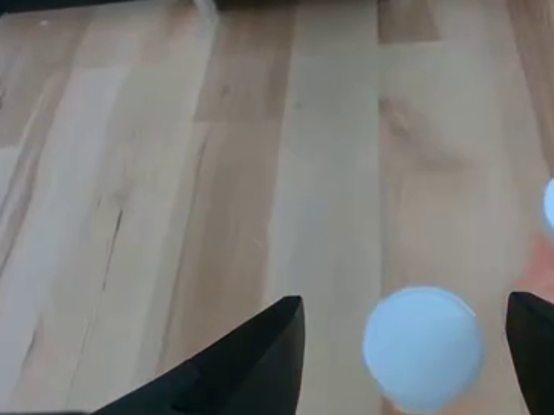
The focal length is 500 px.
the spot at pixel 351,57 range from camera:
248 mm
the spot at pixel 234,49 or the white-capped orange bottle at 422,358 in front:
The white-capped orange bottle at 422,358
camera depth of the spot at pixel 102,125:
262 mm
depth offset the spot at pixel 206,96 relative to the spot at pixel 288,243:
59 mm
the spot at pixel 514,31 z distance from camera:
231 mm
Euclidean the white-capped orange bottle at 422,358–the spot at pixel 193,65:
214 mm
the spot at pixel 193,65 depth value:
272 mm
